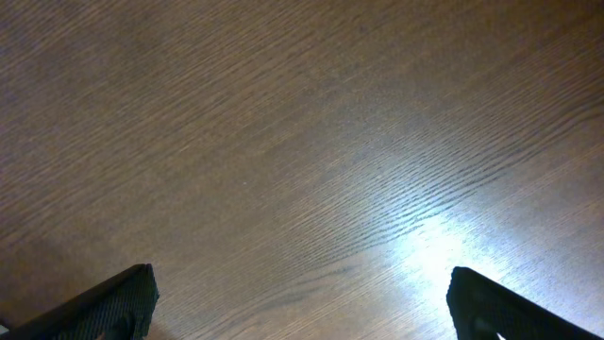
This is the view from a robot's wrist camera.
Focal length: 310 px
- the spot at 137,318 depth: 3 inches
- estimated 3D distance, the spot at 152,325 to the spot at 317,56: 11 inches
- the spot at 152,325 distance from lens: 11 inches
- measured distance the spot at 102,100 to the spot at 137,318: 8 inches
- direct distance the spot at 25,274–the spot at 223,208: 6 inches
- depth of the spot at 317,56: 9 inches
